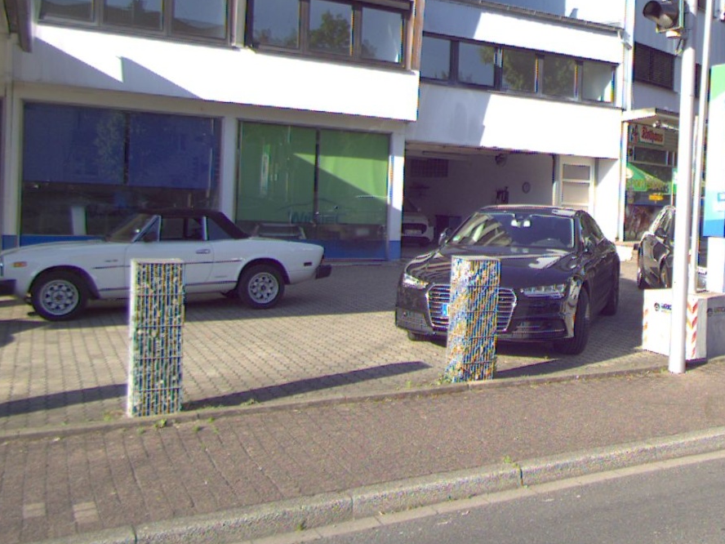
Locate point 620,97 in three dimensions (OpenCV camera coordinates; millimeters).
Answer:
(6813, -4451, 20337)

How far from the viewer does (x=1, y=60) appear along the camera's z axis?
49.4 feet

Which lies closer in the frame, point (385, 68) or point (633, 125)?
point (385, 68)

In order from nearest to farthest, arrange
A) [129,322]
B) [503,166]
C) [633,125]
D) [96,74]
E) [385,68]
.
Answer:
[129,322] → [96,74] → [385,68] → [633,125] → [503,166]

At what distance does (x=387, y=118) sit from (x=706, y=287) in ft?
36.8

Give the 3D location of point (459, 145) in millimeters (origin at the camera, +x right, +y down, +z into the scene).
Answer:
(2752, -3456, 22773)

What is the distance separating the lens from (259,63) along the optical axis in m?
16.4

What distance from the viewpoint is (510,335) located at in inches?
297

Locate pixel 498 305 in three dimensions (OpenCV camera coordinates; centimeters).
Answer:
(125, 31, 732)

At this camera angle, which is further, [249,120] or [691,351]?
[249,120]

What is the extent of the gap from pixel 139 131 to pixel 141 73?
1241mm

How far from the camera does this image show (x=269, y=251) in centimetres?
1110

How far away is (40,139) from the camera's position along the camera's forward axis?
16081 mm

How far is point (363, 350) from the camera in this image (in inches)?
309

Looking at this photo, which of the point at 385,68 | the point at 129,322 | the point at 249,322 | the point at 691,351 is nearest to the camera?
the point at 129,322

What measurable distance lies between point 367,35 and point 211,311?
36.1 feet

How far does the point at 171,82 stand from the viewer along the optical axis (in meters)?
16.0

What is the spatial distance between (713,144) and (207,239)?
20.8 ft

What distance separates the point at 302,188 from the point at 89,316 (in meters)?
8.30

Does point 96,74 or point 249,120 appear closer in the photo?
point 96,74

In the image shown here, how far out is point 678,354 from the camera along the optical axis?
7191mm

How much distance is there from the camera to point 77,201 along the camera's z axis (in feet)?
54.2

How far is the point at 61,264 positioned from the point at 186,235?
1867mm
